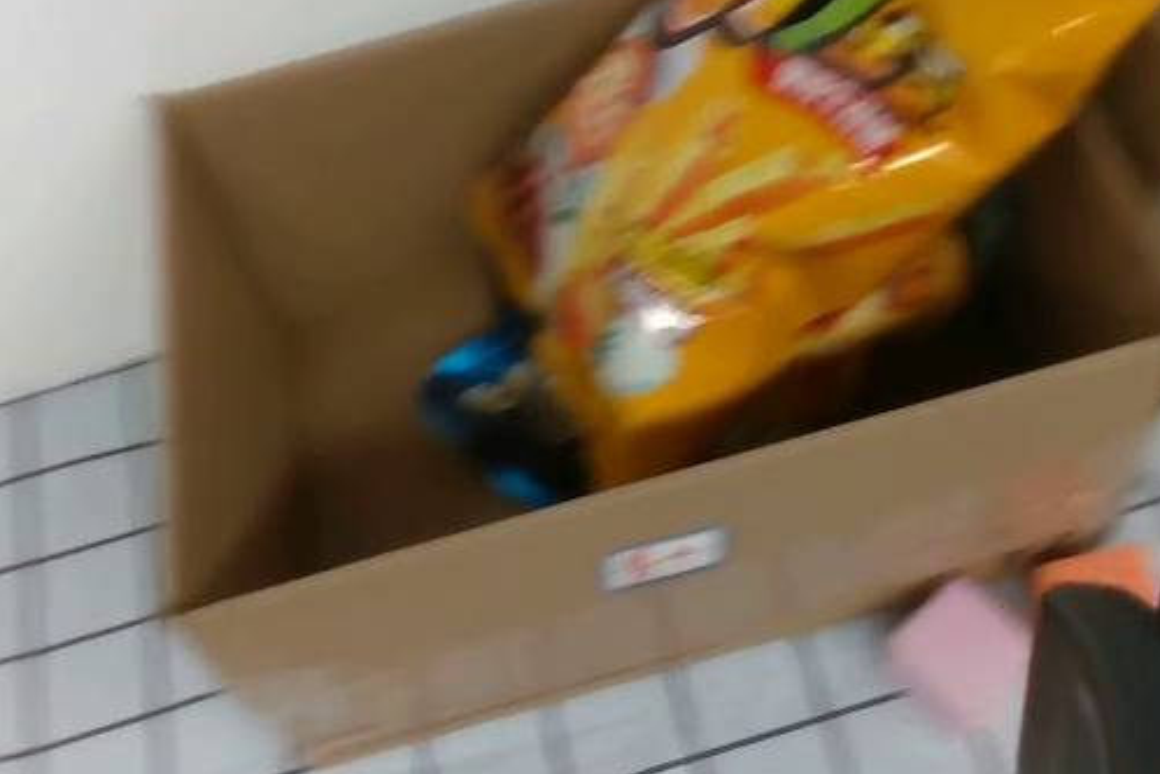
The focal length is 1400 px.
Input: How wide is the pink foam cube where the fingers would close on it?
Output: 4.3 cm.
Input: Q: distance between the pink foam cube at (958, 653) and the orange crinkled snack bag at (851, 66)?
Output: 20.2 cm.
Input: What's the depth of the orange crinkled snack bag in this frame?
Output: 45.1 cm.
